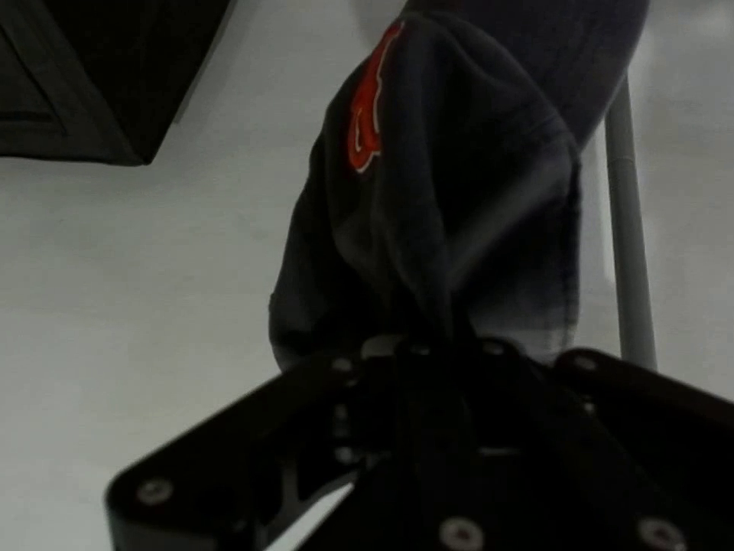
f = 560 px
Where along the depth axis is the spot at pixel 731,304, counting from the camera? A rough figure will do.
69cm
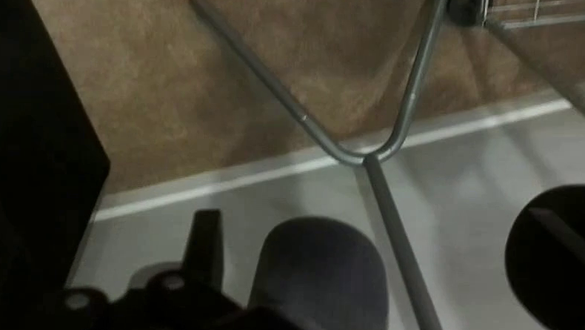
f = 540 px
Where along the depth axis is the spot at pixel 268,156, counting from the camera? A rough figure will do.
132cm
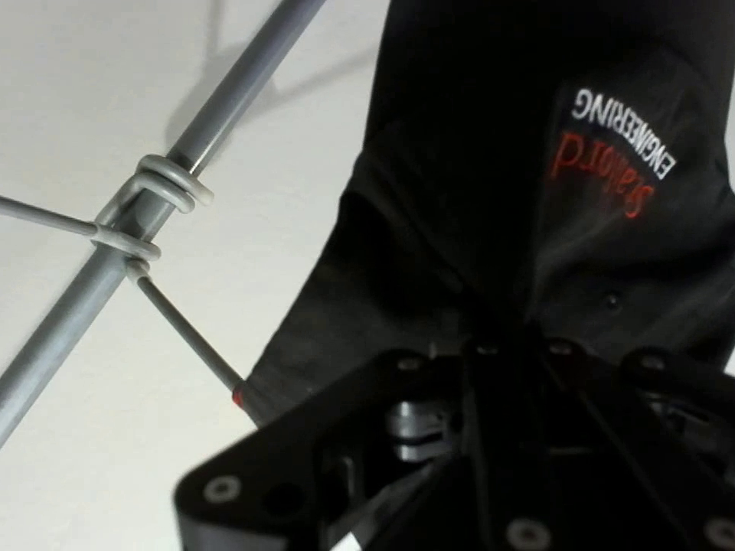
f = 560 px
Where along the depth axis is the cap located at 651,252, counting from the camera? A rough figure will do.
17cm
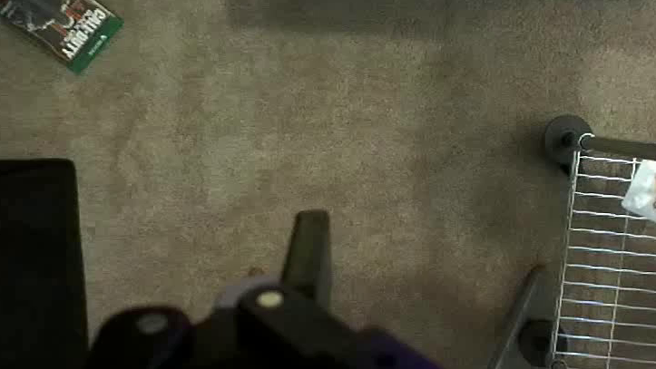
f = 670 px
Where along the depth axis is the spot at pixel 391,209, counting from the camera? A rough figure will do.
123cm
